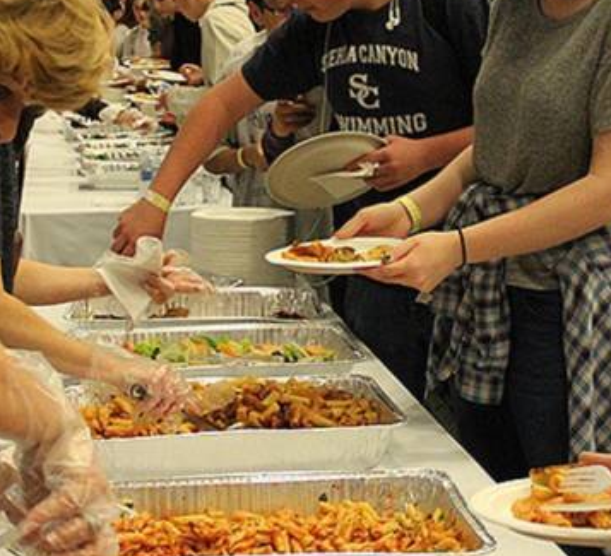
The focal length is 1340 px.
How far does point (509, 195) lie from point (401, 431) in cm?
40

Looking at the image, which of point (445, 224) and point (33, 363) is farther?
point (445, 224)

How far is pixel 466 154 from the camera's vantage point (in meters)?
2.28

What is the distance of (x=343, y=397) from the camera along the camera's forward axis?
2.12m

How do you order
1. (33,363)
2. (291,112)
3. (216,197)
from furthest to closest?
(216,197) > (291,112) > (33,363)

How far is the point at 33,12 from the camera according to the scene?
1.09 m

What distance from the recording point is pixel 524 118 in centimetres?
202

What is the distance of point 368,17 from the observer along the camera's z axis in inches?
100

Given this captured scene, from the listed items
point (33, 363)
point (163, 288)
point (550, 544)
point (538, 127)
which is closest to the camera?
point (33, 363)

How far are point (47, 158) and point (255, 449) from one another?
3669mm

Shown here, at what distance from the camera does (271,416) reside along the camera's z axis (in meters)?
1.99

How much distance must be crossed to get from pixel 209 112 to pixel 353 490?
1.38 metres

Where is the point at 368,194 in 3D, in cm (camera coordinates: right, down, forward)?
(13, -17, 269)

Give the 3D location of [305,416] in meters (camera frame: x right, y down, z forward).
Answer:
(0.00, 0.20, 1.99)

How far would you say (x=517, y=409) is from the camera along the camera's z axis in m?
2.11

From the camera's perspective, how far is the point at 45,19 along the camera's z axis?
3.62ft

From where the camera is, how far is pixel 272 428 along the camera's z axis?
1.96 metres

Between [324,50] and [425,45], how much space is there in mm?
314

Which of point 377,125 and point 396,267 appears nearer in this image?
point 396,267

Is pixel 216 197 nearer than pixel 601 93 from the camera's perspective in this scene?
No

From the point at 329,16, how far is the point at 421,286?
807mm

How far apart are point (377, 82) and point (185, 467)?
3.25 ft

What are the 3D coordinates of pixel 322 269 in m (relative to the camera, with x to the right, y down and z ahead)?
(0.03, -0.01, 2.04)
